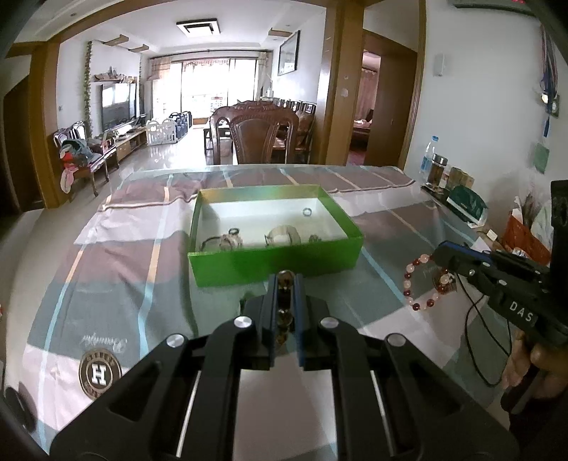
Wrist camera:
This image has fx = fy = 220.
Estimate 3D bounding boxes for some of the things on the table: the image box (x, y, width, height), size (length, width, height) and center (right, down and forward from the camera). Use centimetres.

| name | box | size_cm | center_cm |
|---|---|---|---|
| green box | [188, 185, 175, 102] | [30.1, 21.5, 6.7] | [-2.7, -0.6, 40.5] |

